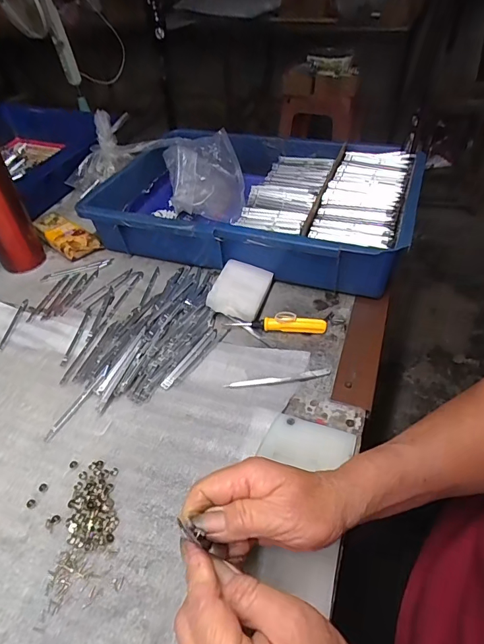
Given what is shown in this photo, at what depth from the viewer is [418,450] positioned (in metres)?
0.294

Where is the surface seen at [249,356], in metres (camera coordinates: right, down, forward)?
(0.008, 0.037, 0.435)

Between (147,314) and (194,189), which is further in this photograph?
(194,189)

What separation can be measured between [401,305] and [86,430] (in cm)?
116.0

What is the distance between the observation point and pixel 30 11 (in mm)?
1333

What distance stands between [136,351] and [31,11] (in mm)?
1508

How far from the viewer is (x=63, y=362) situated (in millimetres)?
440

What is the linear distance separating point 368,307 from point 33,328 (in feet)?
1.307

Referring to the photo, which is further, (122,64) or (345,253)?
(122,64)

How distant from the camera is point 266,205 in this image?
546 mm

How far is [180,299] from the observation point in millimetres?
495

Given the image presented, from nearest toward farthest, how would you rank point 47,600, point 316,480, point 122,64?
point 316,480 → point 47,600 → point 122,64

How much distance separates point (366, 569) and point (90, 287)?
1.476 ft

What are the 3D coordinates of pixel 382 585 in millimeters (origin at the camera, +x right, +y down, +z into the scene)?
(131, 247, 377)

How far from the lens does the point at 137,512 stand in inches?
12.89

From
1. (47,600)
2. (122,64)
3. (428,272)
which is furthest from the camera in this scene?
(122,64)

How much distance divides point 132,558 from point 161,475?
0.212ft

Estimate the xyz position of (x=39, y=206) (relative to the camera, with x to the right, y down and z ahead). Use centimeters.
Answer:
(-34.2, -19.6, 68.4)

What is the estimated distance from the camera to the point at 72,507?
0.330 meters

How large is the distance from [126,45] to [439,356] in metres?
1.630

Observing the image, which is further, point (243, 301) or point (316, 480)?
point (243, 301)

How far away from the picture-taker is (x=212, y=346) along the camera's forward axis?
449 millimetres

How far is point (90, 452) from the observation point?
1.200 ft
